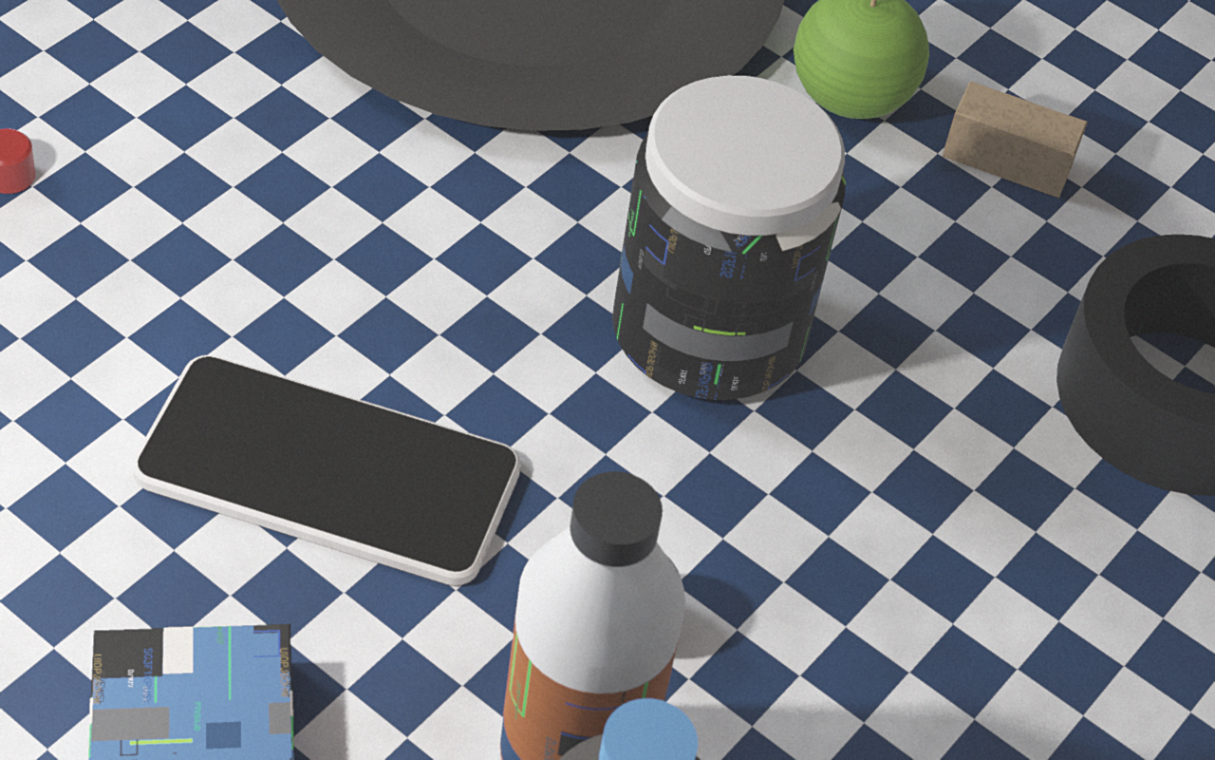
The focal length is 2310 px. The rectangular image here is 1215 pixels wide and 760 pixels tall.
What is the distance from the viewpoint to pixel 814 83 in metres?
1.118

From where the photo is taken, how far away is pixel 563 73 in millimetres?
1136

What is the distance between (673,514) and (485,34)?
29.9cm

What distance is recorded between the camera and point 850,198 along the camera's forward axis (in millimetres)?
1111

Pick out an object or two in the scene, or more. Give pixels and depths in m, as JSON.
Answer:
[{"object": "jar", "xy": [728, 237], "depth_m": 0.941}, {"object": "bottle", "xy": [591, 621], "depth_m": 0.781}]

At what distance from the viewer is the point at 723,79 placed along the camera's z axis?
38.45 inches

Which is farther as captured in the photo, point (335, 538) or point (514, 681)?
point (335, 538)

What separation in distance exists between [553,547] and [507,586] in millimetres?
161

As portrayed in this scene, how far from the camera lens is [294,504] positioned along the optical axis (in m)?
0.954

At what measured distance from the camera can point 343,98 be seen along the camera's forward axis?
111.9 centimetres

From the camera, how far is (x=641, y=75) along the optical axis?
1.134m

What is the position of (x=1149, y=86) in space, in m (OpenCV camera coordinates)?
(0.277, -0.150, 1.183)

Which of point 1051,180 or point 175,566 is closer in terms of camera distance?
point 175,566

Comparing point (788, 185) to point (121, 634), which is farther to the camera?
point (788, 185)

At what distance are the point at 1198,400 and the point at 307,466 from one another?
379mm

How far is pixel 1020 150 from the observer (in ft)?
3.648

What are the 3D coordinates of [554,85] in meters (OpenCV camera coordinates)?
(-0.026, -0.143, 1.125)

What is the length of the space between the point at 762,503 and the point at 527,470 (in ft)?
0.333
